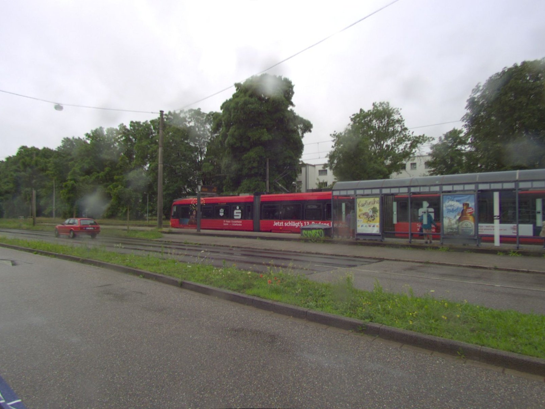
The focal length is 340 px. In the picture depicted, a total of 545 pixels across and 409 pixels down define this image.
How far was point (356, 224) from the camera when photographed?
680 inches

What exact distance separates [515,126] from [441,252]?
107ft

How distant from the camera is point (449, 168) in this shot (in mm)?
55140

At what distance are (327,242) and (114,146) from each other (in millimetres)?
64693

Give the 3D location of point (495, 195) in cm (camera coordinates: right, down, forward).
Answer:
(882, -35, 1393)

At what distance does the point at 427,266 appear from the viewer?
1189 centimetres

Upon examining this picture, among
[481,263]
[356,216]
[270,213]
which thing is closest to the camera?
[481,263]

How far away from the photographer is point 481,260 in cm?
1228

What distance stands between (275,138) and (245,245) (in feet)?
81.7

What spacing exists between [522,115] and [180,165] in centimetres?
3998

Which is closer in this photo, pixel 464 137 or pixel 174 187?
pixel 174 187

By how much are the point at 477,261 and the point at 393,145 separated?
53376mm

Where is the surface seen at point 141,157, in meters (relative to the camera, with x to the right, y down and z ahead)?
(-21.51, -7.54, 54.86)

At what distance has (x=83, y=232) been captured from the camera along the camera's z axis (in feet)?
72.1

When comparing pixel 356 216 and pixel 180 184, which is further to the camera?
pixel 180 184

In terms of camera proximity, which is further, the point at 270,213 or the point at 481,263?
the point at 270,213

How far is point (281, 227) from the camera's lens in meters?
27.1

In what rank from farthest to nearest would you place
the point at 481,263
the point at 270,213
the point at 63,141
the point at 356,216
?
the point at 63,141, the point at 270,213, the point at 356,216, the point at 481,263

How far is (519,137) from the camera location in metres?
38.0

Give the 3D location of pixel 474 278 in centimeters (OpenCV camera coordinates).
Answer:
(812, 289, 1415)

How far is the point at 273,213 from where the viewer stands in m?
30.5

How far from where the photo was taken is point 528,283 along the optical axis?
13.1m

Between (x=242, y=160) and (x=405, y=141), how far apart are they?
120 feet
